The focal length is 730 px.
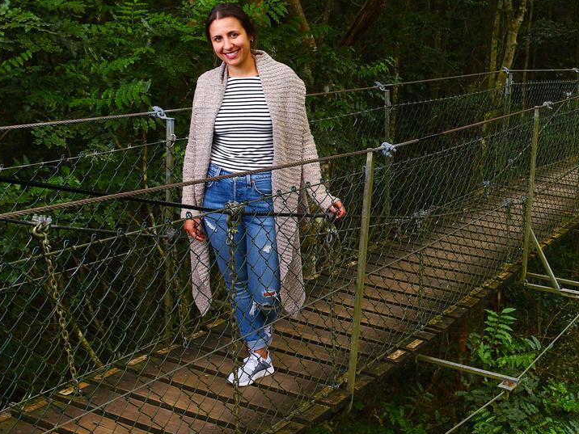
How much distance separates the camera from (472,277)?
347 cm

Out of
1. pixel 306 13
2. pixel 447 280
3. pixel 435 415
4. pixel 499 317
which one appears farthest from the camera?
pixel 306 13

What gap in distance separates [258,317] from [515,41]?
5677 mm

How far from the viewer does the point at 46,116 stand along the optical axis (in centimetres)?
425

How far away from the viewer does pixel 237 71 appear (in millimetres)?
2484

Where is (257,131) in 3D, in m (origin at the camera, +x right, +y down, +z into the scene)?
(-0.11, -0.29, 2.49)

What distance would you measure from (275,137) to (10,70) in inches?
71.2

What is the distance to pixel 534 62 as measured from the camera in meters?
12.6

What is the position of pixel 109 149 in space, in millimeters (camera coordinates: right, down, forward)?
(-908, -344, 3745)

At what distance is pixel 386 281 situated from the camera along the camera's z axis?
355 cm

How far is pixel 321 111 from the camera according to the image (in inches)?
179

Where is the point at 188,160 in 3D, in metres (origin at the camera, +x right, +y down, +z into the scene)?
(-0.36, -0.20, 2.61)

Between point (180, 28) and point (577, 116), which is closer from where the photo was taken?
point (180, 28)

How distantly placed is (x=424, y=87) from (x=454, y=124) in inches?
104

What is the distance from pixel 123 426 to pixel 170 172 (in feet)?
3.74

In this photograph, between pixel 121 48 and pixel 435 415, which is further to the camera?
pixel 435 415

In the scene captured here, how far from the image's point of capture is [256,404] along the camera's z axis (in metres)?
2.48

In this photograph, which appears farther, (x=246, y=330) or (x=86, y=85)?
(x=86, y=85)

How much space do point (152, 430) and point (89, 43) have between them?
2.26m

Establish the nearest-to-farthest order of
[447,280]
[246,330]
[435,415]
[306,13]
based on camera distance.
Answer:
[246,330] < [447,280] < [435,415] < [306,13]

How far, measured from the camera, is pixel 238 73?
2.49 m

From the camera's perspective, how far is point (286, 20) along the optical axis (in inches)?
181

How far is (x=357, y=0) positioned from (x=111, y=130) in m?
5.84
